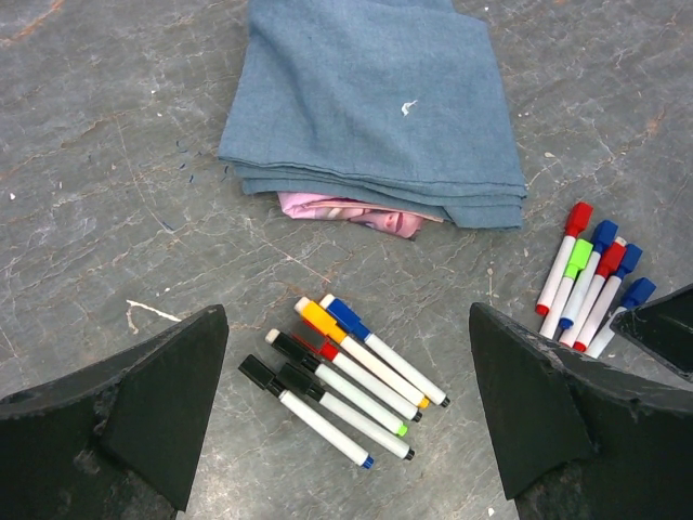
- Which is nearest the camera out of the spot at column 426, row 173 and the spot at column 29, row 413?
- The spot at column 29, row 413.
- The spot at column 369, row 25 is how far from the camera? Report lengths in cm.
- About 32.9 cm.
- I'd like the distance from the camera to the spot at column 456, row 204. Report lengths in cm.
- About 31.6 cm.
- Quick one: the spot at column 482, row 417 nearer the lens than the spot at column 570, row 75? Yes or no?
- Yes.
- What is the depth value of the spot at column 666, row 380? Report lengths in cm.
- About 31.9 cm.
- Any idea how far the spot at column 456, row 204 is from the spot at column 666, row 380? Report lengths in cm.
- About 21.0 cm.
